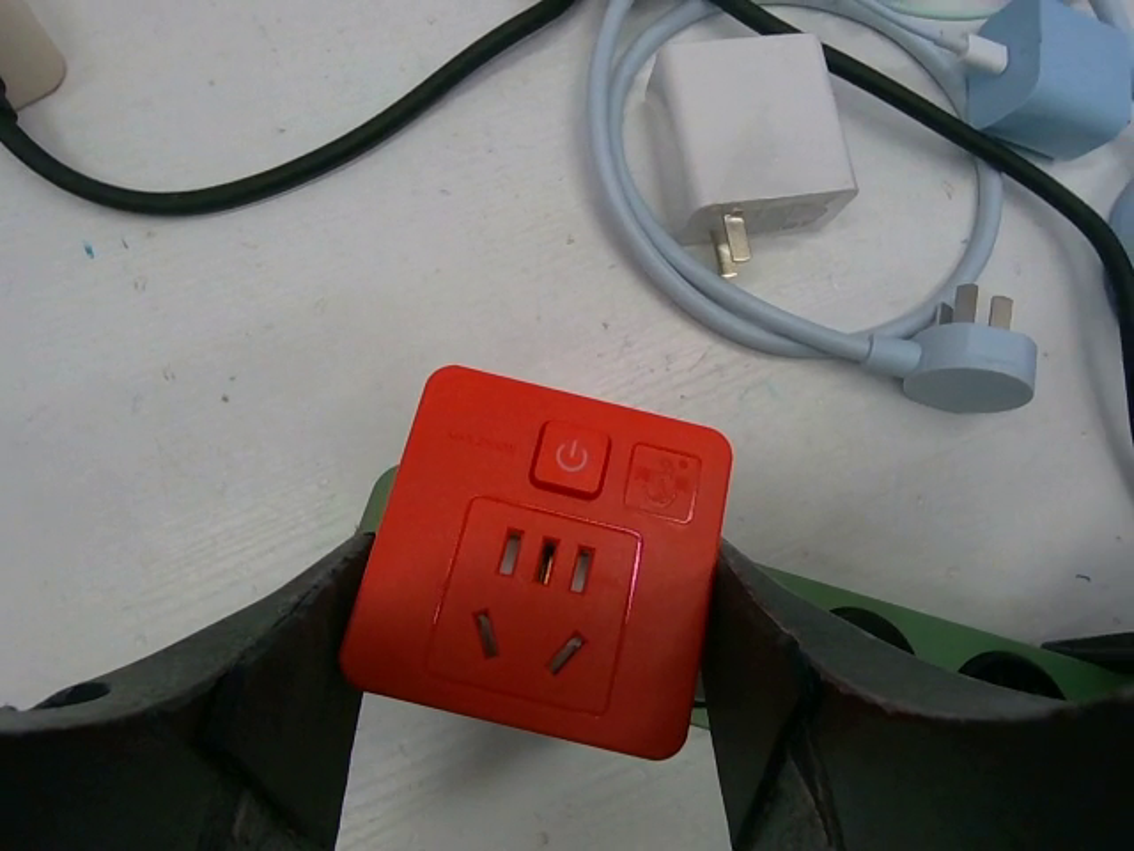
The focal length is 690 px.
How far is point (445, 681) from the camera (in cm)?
11.0
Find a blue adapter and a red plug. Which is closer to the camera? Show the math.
Blue adapter: pixel (1060, 73), depth ≈ 21.8 cm
Red plug: pixel (553, 530), depth ≈ 11.8 cm
Comparison: 11.8 < 21.8
Closer: red plug
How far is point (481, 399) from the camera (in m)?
0.125
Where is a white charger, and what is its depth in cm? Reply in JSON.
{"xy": [753, 124], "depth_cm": 21.1}
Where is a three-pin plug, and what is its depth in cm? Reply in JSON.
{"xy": [971, 369], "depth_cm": 20.1}
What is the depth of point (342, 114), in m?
0.226
